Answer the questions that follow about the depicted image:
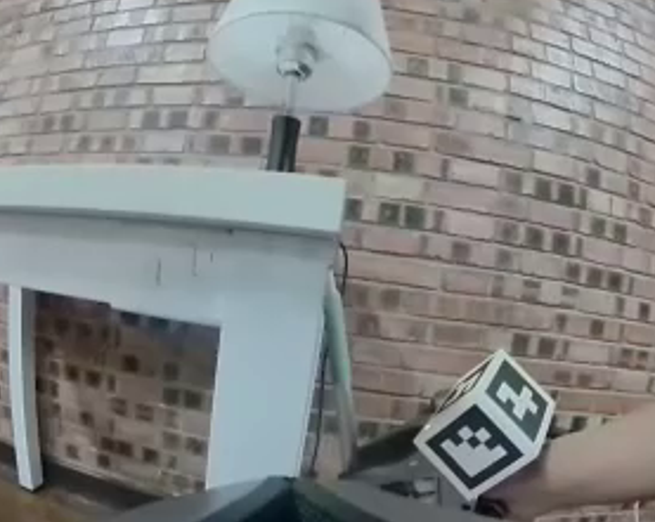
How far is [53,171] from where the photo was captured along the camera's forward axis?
0.497ft

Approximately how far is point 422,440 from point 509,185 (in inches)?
28.39

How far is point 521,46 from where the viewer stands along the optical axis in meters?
0.804

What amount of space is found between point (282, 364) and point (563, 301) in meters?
0.846

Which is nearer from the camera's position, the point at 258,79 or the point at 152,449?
the point at 258,79

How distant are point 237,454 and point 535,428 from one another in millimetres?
203

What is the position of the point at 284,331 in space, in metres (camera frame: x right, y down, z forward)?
(-0.021, 0.035, 0.172)

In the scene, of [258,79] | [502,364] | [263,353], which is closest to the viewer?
[263,353]

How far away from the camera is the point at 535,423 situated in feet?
0.733

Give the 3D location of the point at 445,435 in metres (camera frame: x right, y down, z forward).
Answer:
(0.086, 0.121, 0.229)

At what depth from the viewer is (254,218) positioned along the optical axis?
14.8 cm

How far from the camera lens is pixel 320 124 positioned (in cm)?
79.0

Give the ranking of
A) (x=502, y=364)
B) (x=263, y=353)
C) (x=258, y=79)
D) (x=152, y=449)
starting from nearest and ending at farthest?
(x=263, y=353) < (x=502, y=364) < (x=258, y=79) < (x=152, y=449)

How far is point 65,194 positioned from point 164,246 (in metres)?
0.058

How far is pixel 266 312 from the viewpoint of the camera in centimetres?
17.3

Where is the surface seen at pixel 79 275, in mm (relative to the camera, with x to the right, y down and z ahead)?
(-145, 6, 180)

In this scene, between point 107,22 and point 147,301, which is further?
point 107,22

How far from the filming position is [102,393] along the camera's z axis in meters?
0.758

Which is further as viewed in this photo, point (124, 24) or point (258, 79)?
point (124, 24)

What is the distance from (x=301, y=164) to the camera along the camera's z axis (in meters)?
0.787

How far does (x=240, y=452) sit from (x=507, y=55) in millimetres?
1013

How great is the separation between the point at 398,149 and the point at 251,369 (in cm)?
71.6

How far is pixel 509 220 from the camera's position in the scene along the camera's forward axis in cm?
78.6
